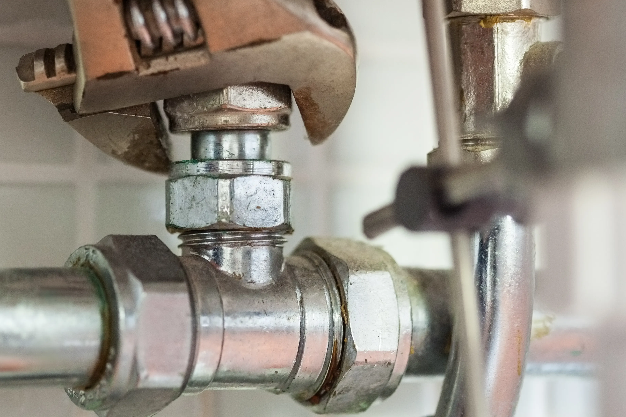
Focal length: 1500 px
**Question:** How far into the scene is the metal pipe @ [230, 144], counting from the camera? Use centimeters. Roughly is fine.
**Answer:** I'd say 30cm.

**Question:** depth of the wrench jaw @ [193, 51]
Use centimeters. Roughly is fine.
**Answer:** 27cm.

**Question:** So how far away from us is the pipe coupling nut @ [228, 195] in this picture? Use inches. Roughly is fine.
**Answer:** Around 11in.

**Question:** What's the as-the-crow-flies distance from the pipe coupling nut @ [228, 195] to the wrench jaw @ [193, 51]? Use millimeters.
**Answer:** It's about 33mm.

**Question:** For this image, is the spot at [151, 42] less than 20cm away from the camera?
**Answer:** Nope

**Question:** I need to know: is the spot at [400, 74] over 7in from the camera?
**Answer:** Yep

